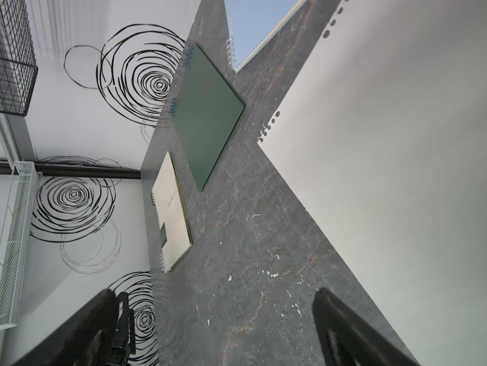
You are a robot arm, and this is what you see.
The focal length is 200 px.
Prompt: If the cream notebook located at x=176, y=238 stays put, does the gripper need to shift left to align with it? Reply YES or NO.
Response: YES

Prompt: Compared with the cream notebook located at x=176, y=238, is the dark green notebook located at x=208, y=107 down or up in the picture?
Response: up

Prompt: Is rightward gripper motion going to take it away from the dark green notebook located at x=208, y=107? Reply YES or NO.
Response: YES

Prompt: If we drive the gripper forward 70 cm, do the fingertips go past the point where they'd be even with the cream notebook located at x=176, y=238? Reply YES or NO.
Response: YES

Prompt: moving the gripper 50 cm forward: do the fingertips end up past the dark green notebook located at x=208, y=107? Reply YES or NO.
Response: YES

